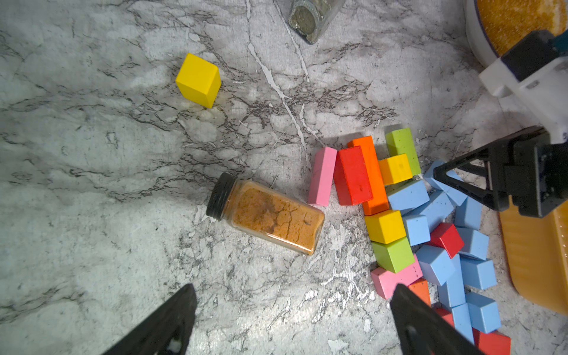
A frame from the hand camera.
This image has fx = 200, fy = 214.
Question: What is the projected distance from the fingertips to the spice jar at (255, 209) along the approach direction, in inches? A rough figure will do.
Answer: The spice jar at (255, 209) is 3 inches ahead.

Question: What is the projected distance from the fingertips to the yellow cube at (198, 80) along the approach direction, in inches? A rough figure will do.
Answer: The yellow cube at (198, 80) is 6 inches ahead.

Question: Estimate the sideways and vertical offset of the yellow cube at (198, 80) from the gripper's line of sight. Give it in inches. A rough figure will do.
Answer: Just 3 inches to the left and 3 inches up.

